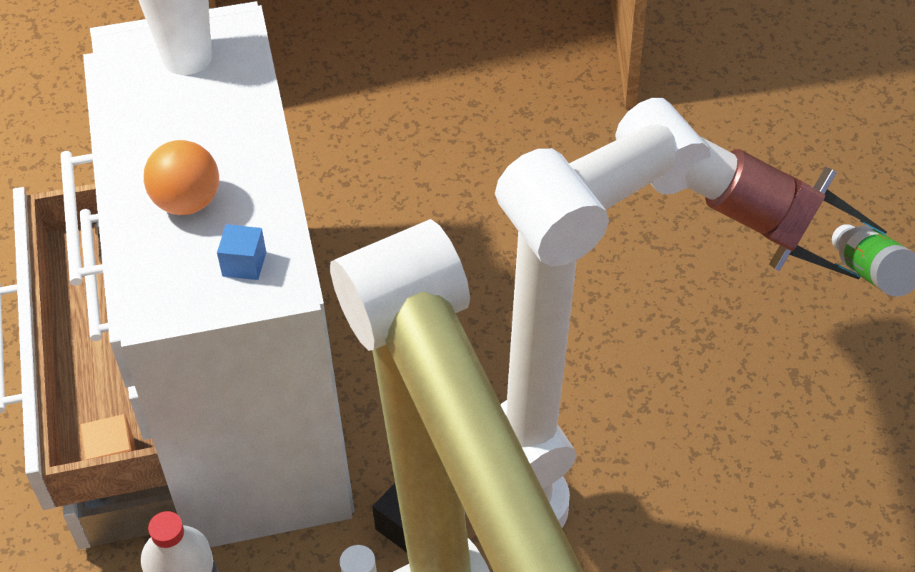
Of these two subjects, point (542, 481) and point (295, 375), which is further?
point (542, 481)

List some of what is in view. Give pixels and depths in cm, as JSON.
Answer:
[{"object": "ball", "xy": [181, 177], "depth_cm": 128.5}, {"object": "bottle", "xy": [876, 258], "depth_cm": 144.8}]

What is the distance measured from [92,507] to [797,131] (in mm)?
974

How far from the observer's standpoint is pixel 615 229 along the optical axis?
1.779 metres

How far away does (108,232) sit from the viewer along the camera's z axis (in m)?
1.343

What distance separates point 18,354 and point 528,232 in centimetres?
77.0

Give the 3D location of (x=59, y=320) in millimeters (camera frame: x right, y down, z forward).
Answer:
(-425, 37, 1582)

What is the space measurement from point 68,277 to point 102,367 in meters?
0.135

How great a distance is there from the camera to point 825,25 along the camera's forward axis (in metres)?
1.997

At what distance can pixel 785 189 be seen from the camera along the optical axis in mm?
1444

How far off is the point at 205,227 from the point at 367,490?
0.380 m

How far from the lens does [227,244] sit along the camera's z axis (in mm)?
1269

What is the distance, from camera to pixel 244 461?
1.415 metres

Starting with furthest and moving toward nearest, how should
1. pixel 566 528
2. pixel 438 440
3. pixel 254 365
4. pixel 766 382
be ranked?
pixel 766 382 > pixel 566 528 > pixel 254 365 > pixel 438 440

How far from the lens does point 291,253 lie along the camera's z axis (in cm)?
130.4

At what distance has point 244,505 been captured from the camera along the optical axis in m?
1.474

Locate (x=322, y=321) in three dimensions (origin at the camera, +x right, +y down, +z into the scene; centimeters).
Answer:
(-11.7, 3.0, 127.6)

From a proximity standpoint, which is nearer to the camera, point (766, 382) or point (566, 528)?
point (566, 528)
